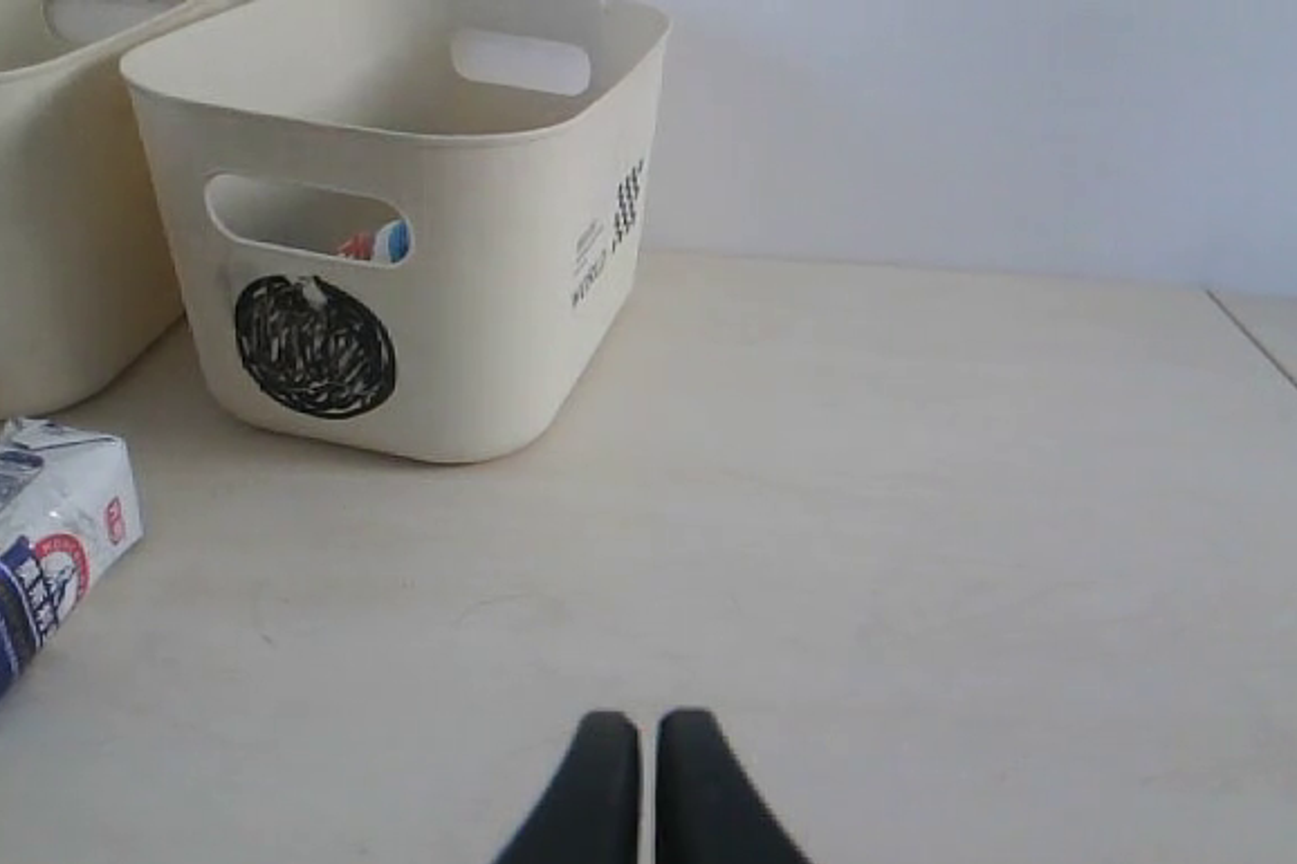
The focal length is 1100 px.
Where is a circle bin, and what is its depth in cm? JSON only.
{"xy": [476, 313], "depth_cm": 41.5}
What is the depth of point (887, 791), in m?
0.342
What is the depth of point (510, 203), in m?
0.391
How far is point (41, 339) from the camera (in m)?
0.449
